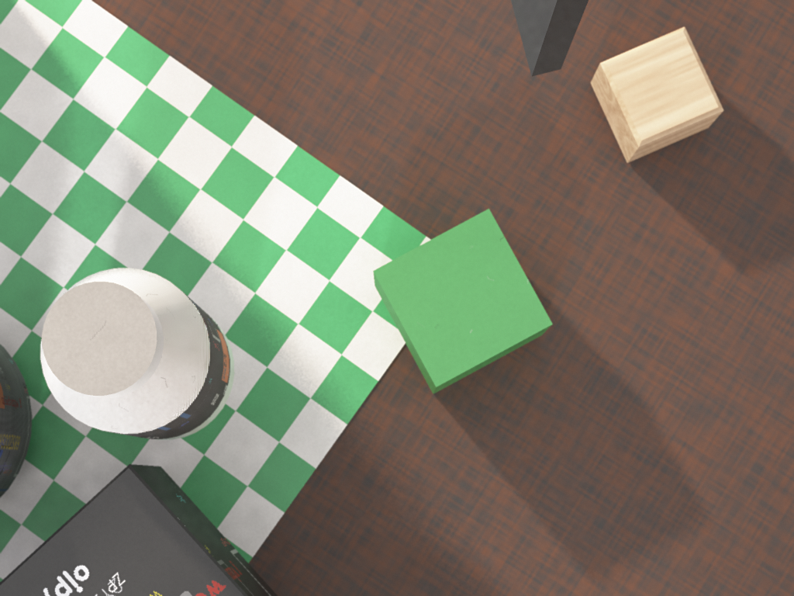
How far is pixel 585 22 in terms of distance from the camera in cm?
58.2

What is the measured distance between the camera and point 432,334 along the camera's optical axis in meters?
0.528

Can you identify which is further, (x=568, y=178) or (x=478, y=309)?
(x=568, y=178)

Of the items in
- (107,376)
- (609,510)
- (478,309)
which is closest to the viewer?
(107,376)

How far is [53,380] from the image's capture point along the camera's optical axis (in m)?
0.472

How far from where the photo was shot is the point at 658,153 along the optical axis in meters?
0.577

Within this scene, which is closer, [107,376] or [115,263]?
[107,376]

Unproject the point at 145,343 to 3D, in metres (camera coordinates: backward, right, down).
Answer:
(-0.443, -0.066, 0.012)

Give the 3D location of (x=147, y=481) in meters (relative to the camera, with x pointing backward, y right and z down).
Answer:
(-0.502, -0.074, 0.054)

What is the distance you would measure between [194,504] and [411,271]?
0.108 meters

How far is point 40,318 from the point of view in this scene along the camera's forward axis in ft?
1.871

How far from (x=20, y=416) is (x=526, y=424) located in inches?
6.50

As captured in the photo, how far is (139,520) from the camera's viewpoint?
0.495 m

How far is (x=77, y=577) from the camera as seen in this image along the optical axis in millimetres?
493

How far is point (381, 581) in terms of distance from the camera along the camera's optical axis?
0.561 meters

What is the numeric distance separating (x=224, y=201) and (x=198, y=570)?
13.8 centimetres

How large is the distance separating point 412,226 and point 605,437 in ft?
0.314
